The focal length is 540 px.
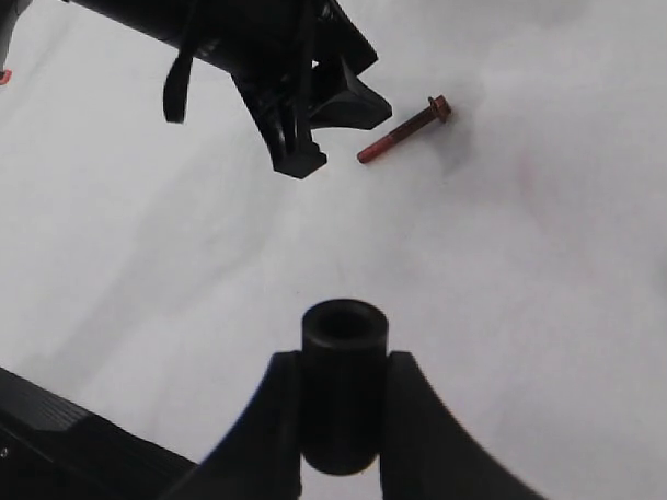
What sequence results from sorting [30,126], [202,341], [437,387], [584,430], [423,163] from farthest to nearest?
[30,126] → [202,341] → [423,163] → [437,387] → [584,430]

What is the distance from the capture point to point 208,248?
0.43 metres

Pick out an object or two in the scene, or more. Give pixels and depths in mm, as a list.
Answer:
- sleeve [344,333]: 112 mm

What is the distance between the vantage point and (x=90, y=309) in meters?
0.47

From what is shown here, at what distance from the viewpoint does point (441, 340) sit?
33.6 centimetres

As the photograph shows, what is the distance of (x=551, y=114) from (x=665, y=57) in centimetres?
7.0

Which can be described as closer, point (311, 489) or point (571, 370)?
point (571, 370)

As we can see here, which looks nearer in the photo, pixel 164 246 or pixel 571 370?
pixel 571 370

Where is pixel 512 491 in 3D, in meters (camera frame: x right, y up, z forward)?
(0.023, -0.031, 0.070)

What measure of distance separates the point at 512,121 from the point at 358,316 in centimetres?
27.9

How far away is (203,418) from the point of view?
0.40 meters

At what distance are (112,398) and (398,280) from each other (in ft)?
0.82

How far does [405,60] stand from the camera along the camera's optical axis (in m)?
0.40

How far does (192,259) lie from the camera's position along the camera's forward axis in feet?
1.44

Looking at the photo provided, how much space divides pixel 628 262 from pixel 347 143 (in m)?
0.20

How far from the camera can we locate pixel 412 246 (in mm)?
359

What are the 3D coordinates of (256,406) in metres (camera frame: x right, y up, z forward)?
(-0.013, -0.027, 0.095)

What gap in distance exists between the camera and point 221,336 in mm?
408
